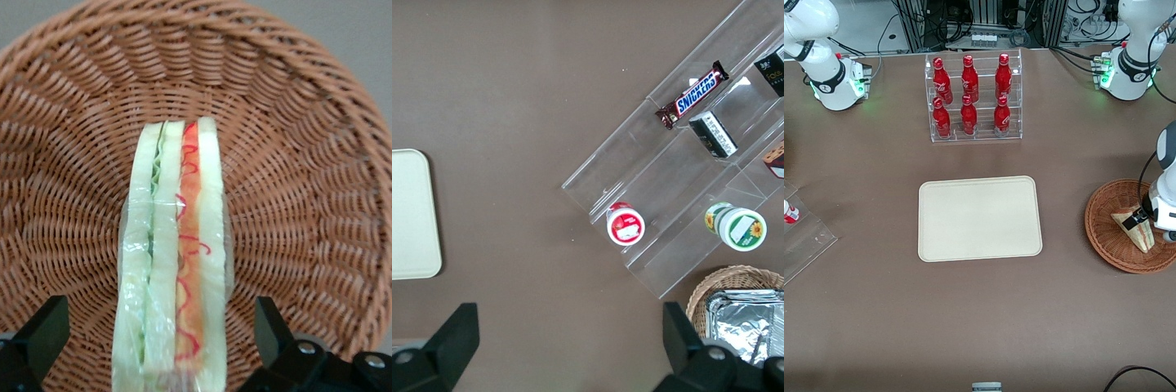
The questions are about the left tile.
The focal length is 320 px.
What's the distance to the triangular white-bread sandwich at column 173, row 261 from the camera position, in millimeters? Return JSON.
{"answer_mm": 139}
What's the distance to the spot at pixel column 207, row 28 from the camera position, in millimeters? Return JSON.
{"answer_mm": 171}
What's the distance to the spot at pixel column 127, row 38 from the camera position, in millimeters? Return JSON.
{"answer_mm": 180}
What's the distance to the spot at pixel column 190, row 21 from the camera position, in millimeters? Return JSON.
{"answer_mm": 169}
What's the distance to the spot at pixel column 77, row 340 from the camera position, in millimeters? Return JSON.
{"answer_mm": 246}
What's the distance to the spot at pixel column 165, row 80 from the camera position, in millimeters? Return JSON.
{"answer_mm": 214}
